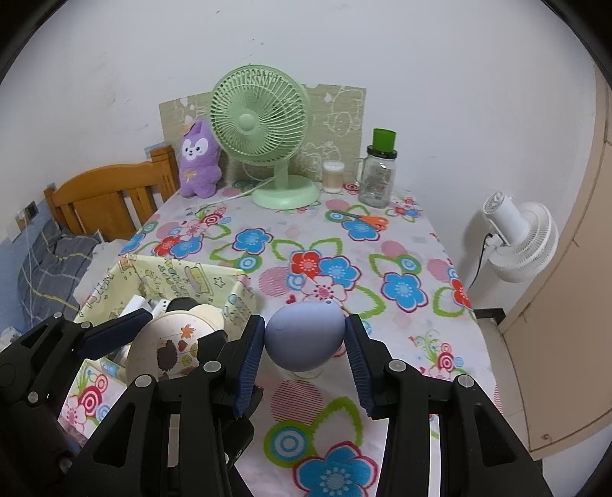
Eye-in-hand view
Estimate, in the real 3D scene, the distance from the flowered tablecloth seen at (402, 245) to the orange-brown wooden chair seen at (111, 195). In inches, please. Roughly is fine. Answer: 39 in
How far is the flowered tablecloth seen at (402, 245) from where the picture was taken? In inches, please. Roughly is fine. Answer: 17 in
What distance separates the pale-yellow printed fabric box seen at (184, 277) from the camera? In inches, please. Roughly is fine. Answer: 10 in
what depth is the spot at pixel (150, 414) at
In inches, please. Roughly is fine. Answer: 2 in
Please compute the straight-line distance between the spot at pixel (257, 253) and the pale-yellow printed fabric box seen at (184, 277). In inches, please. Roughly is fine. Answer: 7 in
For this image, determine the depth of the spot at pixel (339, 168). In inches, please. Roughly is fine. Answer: 22 in
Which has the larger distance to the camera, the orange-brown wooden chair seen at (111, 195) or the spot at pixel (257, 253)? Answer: the orange-brown wooden chair seen at (111, 195)
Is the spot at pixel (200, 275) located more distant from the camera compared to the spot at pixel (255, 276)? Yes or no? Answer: no
